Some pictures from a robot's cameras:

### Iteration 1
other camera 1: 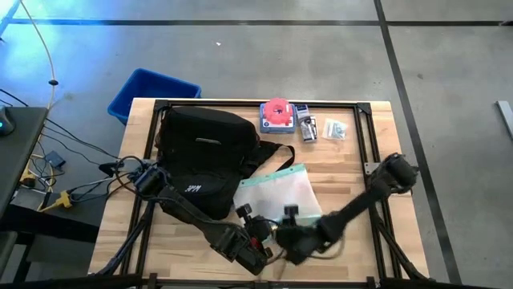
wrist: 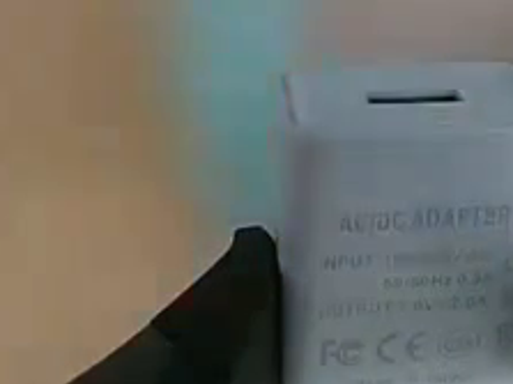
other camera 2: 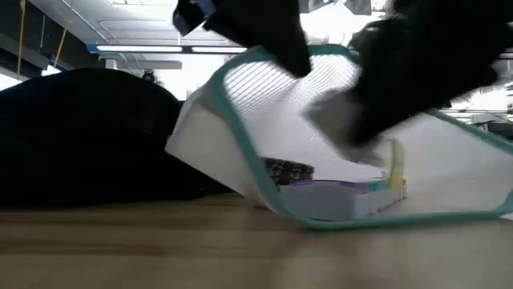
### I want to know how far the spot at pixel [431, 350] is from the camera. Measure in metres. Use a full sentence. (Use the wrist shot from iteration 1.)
From where the picture was taken, the spot at pixel [431, 350] is about 0.089 m away.


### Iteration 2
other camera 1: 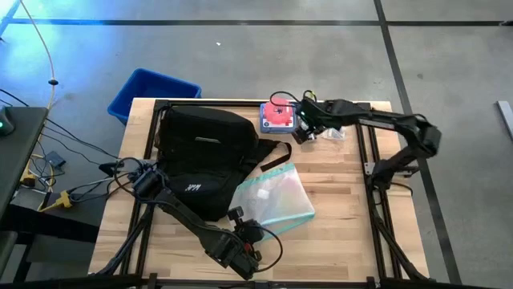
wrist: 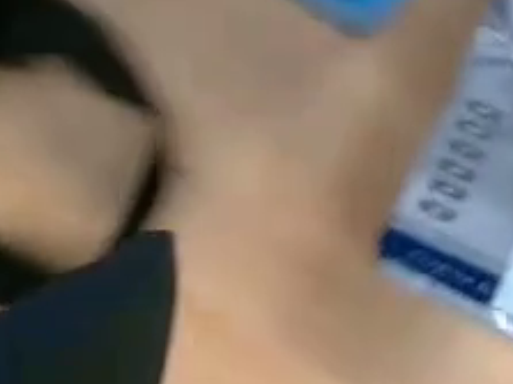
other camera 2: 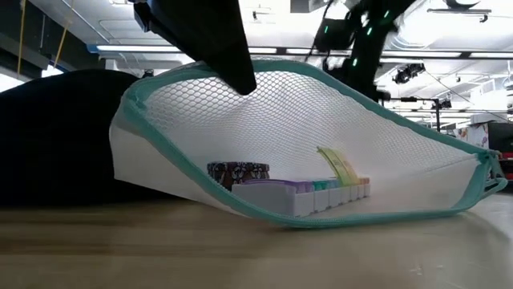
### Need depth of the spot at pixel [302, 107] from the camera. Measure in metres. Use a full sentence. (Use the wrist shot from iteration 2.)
The camera sees the spot at pixel [302, 107] at a depth of 0.222 m.

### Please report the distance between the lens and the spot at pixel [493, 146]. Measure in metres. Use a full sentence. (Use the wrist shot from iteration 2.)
From the lens, the spot at pixel [493, 146] is about 0.193 m away.

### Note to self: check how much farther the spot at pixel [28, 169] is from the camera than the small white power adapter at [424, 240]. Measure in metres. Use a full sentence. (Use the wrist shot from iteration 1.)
The depth gap between the small white power adapter at [424, 240] and the farther spot at pixel [28, 169] is 0.073 m.

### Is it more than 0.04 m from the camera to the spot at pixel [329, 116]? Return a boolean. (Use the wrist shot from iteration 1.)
true

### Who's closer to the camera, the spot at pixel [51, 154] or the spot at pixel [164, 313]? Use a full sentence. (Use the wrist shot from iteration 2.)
Between the spot at pixel [164, 313] and the spot at pixel [51, 154], the nearer to the camera turns out to be the spot at pixel [164, 313].

